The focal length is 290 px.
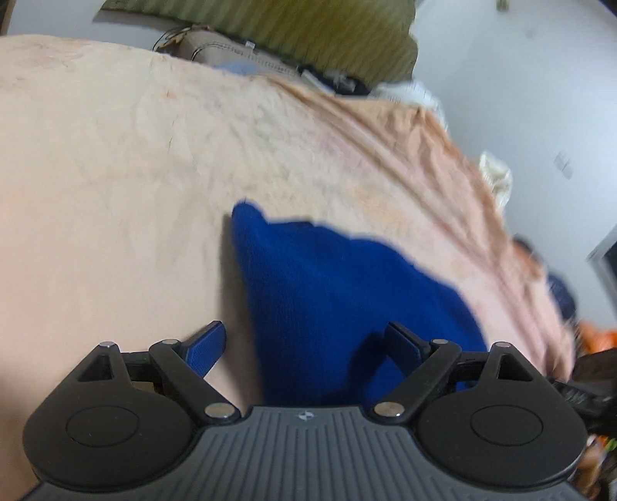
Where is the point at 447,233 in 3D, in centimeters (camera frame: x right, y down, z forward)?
(24.4, -3.8, 45.4)

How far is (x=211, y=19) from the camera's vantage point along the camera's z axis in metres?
0.853

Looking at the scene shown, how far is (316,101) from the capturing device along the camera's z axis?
1.673 ft

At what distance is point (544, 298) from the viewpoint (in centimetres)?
49.0

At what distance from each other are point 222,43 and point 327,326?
100.5 cm

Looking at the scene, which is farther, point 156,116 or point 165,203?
point 156,116

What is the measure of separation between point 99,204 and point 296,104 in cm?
43.9

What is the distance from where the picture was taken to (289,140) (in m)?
0.364

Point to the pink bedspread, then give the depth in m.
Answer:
(115, 192), 0.161 m

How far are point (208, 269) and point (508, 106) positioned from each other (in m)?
2.254

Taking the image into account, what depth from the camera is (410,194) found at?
468 millimetres

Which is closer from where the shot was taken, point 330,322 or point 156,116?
point 330,322

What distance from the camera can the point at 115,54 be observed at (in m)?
0.287

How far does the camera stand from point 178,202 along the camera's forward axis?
18.9cm

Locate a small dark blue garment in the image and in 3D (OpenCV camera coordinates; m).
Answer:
(347, 300), at (0.024, 0.026, 0.164)

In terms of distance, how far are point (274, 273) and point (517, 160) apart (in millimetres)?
2105

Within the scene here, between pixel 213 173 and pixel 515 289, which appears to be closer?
pixel 213 173

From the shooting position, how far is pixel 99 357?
0.078 meters

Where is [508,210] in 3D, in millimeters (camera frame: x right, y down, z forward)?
(1387, -309, 1613)
